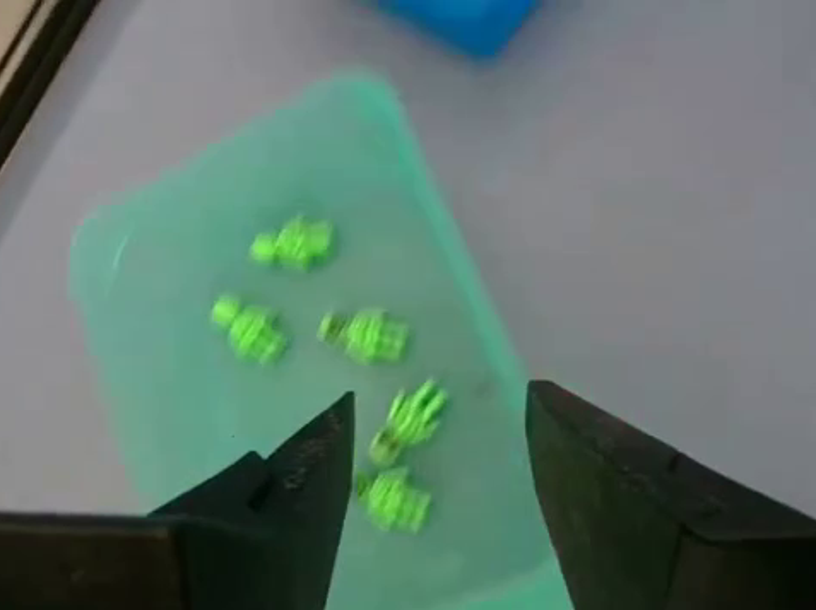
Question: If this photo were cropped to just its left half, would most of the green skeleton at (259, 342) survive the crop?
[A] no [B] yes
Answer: B

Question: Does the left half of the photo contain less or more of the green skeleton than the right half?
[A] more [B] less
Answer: A

